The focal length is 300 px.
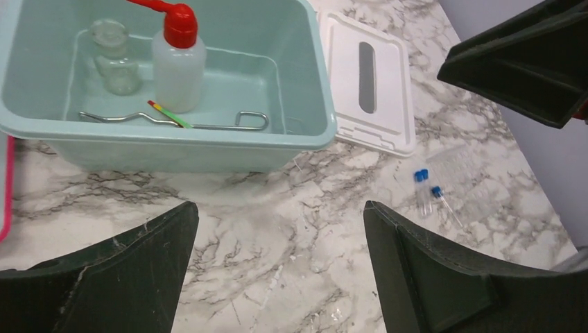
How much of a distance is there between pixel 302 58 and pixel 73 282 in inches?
14.00

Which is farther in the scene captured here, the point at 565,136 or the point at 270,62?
the point at 565,136

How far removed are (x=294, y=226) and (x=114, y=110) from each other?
0.28 meters

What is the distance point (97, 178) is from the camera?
0.35m

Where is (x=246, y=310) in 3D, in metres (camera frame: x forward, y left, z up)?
(0.356, 0.060, -0.167)

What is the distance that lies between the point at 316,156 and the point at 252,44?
0.624 ft

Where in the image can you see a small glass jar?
(114, 66)

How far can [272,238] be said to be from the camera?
15.71 inches

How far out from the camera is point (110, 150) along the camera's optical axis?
0.28m

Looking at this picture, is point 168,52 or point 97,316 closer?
point 97,316

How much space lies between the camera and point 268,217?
1.337ft

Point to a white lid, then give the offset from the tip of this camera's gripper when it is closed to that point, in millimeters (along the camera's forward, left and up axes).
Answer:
(367, 83), offset (406, -139, 179)

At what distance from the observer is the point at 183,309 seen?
0.33 m

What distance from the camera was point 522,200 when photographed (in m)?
0.62

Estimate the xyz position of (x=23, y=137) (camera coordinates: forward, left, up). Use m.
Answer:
(0.216, 0.199, 0.024)

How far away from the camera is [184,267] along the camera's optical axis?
0.13 m

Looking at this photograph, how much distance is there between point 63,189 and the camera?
33.2cm

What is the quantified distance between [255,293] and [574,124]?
2.373ft

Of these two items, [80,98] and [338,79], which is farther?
[338,79]
